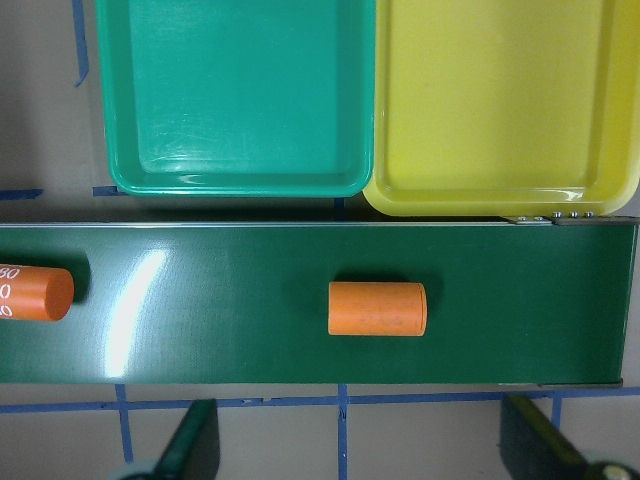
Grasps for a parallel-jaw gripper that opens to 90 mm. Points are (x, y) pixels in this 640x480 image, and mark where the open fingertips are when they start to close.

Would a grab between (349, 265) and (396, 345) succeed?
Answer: Yes

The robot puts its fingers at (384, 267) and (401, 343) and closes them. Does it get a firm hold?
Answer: Yes

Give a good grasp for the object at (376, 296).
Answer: [[374, 340], [376, 270]]

